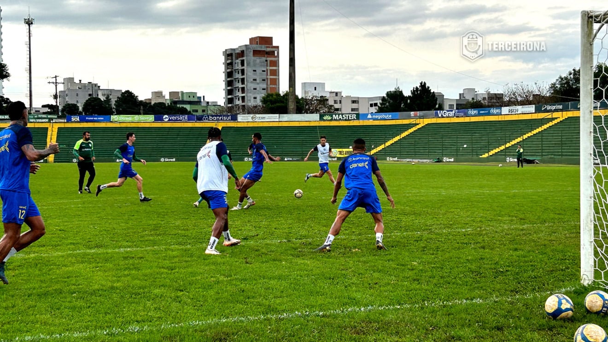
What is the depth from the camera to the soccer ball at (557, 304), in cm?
489.5
